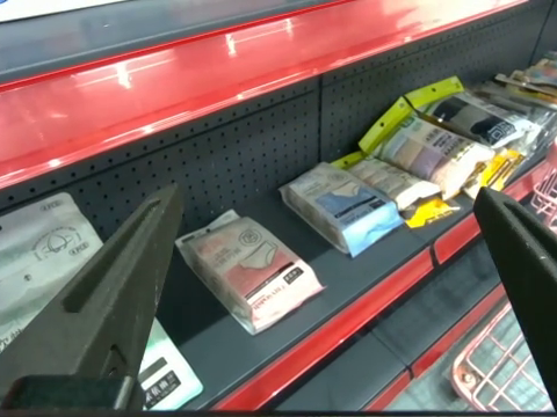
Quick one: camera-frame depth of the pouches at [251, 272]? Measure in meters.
0.522

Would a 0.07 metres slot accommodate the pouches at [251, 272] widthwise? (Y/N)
N

